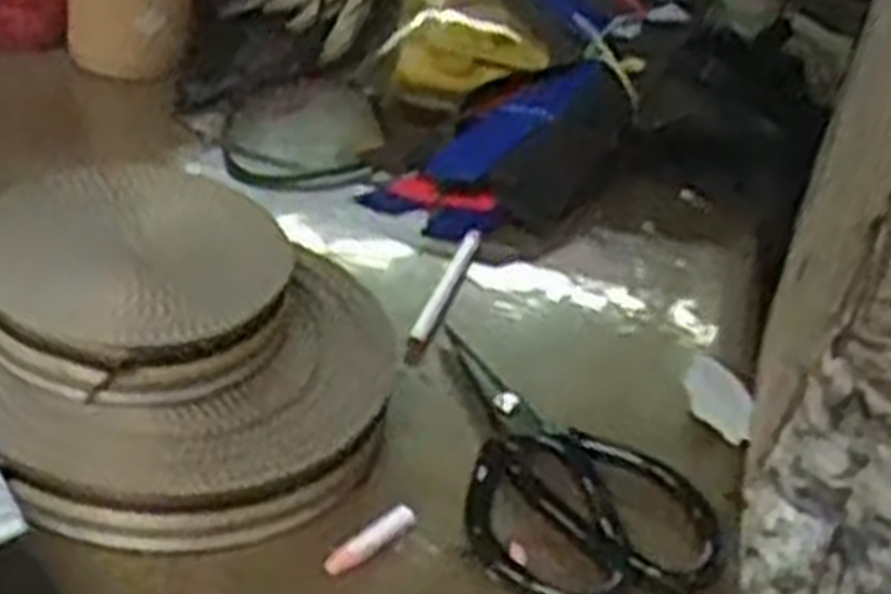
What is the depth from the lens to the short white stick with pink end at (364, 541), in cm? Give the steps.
Edges: (325, 574), (413, 510)
Real size across the line of sight ~ 4.3 cm
Apparent size = sqrt((413 - 325)**2 + (574 - 510)**2) = 109 px
Focal length ~ 1390 px
Depth = focal length * real size / apparent size = 1390 * 4.3 / 109 = 54.8 cm
